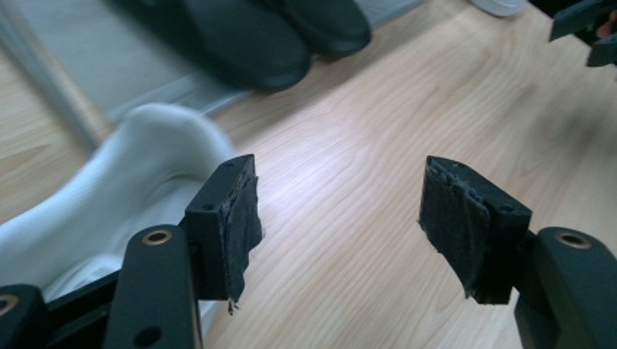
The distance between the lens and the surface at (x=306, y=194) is 10.0 inches.
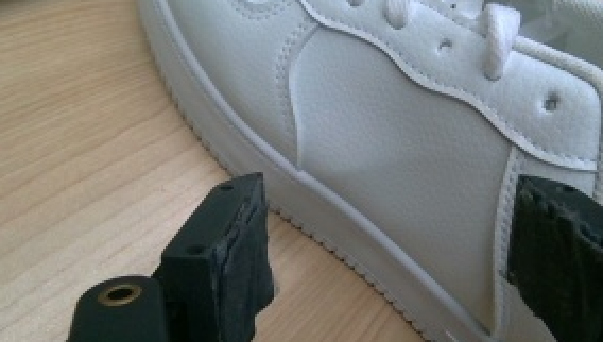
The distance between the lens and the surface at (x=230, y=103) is 6.4 inches.
